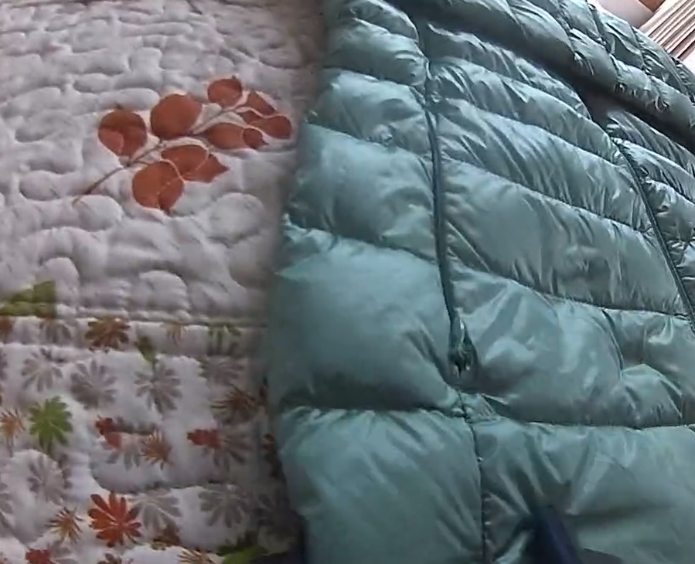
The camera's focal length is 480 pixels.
Need depth of the surface at (393, 340) from the camera. Answer in millimetres. -> Roughly 125 mm
Estimate the distance between the camera and the surface at (520, 189). Answer in millimetres. -> Roughly 192 mm
How much is the distance from the surface at (312, 382) to the surface at (594, 159)? Answer in millimetres. -> Roughly 209 mm
Using depth, how far is the surface at (393, 340) from the surface at (80, 296)? Answer in millimetres. -> Roughly 94 mm
